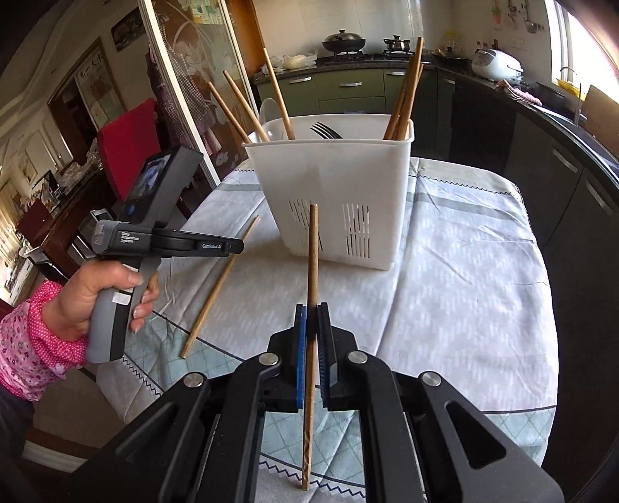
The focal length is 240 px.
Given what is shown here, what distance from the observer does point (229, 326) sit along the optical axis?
10.10 inches

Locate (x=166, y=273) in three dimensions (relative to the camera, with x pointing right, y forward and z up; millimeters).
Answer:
(-228, 336, -29)

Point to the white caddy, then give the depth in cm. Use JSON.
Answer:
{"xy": [333, 194], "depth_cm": 19.8}

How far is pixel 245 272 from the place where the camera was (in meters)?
0.304

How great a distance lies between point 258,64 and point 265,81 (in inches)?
12.88

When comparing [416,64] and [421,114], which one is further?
[421,114]

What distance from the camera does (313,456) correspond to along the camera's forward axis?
15.3 centimetres

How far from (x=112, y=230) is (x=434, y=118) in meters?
1.915

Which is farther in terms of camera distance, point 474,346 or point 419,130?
point 419,130

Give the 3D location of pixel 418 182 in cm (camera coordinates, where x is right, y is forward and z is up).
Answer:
(18.4, 35.3, 12.1)

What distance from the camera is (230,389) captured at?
6.5 cm

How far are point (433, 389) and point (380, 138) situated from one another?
0.201 metres

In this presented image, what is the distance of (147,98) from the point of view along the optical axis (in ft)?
5.775

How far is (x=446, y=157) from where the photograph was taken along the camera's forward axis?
1.402 meters

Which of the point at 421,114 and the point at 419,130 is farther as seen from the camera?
the point at 419,130

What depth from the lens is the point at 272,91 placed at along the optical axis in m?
1.364

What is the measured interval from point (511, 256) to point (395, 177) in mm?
223

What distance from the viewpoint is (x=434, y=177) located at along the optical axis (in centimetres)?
35.7
